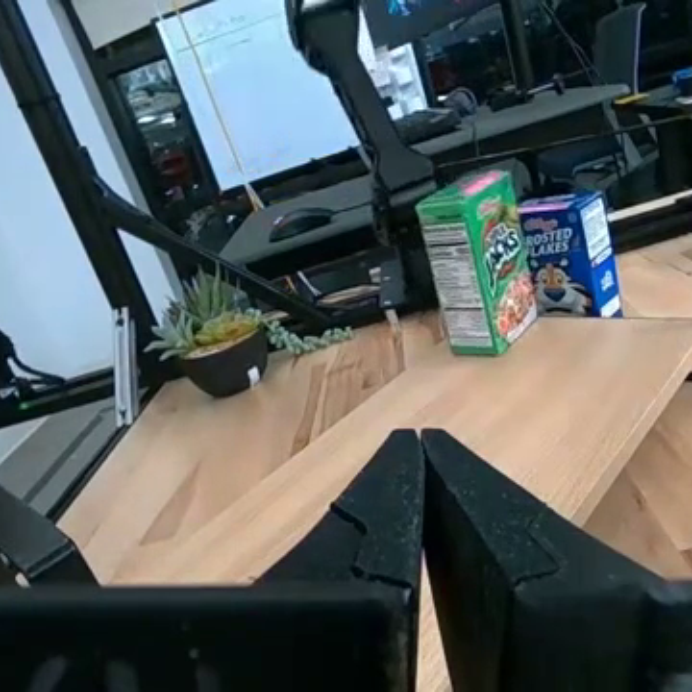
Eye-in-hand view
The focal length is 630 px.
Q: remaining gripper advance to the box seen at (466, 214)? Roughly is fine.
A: Something like 0.34 m.
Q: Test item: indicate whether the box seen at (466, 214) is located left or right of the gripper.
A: Right for the box seen at (466, 214).
